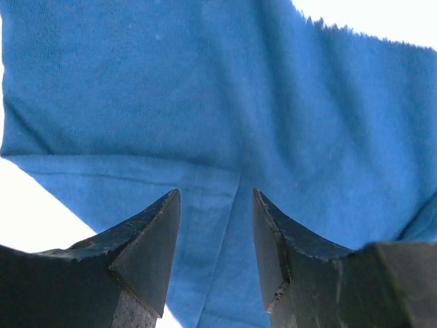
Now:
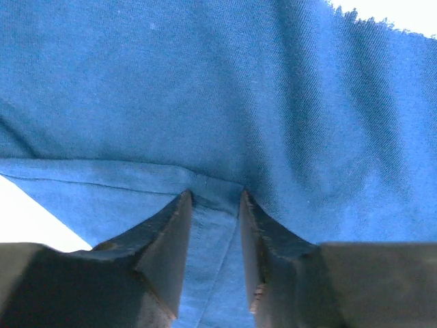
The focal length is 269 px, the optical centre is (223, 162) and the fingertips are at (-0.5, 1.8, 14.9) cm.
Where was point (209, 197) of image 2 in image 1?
[206, 185]
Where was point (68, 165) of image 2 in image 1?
[81, 159]
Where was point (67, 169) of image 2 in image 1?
[80, 164]
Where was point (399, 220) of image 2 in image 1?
[375, 197]
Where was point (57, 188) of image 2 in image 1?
[70, 181]
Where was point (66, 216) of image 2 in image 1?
[78, 207]
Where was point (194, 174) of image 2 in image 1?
[193, 165]
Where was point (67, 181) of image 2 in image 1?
[80, 174]
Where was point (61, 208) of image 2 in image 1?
[74, 200]
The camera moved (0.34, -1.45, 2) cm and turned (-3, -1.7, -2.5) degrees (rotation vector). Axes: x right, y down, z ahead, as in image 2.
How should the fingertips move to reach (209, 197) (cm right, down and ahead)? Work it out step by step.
In image 1: (206, 185)
Lens distortion: small
Without the rotation = (206, 185) rotated by (3, 1.7, 2.5) degrees = (213, 170)
Disparity in y = 170 - 197 = -27 px
Pixels from centre = 170 - 162 = 8 px
Depth = (focal length * move down - pixels from centre * move ahead) / disparity = (269 * (-1.45) - 8 * 2) / (-27) = (-390.05 - 16) / (-27) = -406.05 / (-27) = 15.0 cm
Right of the camera = (x - centre x) * depth / focal length = (209 - 223) * 15.0 / 269 = -0.8 cm
Down from the camera = (y - centre y) * depth / focal length = (197 - 162) * 15.0 / 269 = 2.0 cm
From the fingertips = (right, down, depth) - fingertips = (-0.8, 2.0, 15.0) - (-0.5, 1.8, 14.9) = (-0.3, 0.2, 0.1) cm
Between the fingers? yes
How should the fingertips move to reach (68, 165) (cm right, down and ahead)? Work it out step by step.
In image 1: (81, 159)
Lens distortion: small
Without the rotation = (81, 159) rotated by (3, 1.7, 2.5) degrees = (91, 139)
Disparity in y = 139 - 165 = -26 px
Pixels from centre = 139 - 162 = -23 px
Depth = (focal length * move down - pixels from centre * move ahead) / disparity = (269 * (-1.45) - (-23) * 2) / (-26) = (-390.05 - (-46)) / (-26) = -344.05 / (-26) = 13.2 cm
Right of the camera = (x - centre x) * depth / focal length = (68 - 223) * 13.2 / 269 = -7.6 cm
Down from the camera = (y - centre y) * depth / focal length = (165 - 162) * 13.2 / 269 = 0.1 cm
From the fingertips = (right, down, depth) - fingertips = (-7.6, 0.1, 13.2) - (-0.5, 1.8, 14.9) = (-7.1, -1.7, -1.7) cm
Between the fingers? no
